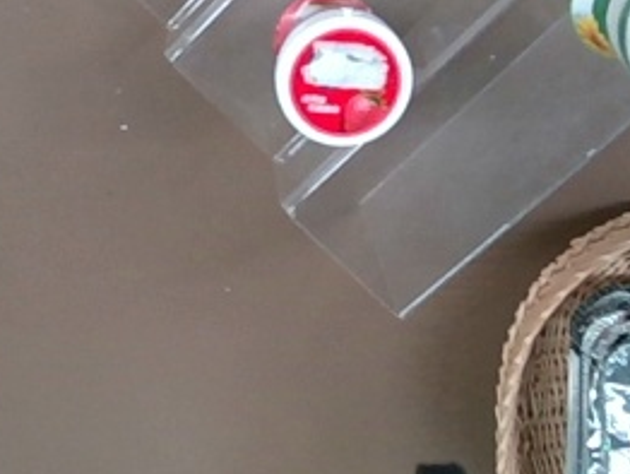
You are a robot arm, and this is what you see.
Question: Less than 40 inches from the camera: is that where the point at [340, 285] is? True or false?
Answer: true

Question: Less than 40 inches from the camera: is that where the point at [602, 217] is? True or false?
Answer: true

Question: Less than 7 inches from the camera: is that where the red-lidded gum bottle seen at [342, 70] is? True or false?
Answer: false

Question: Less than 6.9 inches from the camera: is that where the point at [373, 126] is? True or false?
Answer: false

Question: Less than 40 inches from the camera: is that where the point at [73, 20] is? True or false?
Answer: true

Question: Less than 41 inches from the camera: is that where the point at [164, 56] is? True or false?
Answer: true

